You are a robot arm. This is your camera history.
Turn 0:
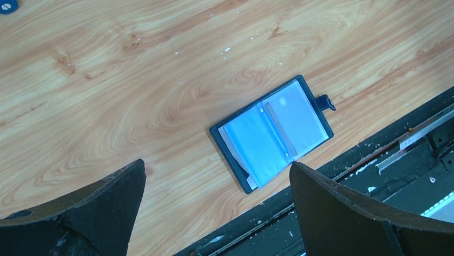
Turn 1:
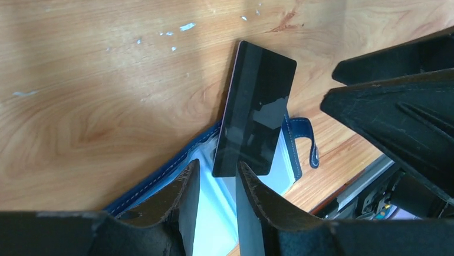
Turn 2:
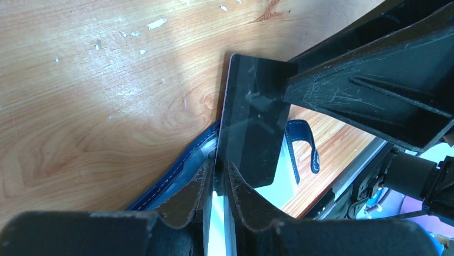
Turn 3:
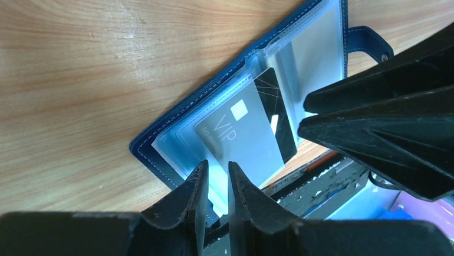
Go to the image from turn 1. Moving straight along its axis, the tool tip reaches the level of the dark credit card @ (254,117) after 4cm.
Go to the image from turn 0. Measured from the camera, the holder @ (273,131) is 35cm away.
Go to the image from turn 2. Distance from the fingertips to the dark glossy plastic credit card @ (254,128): 3cm.
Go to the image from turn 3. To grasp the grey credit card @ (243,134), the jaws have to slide right.
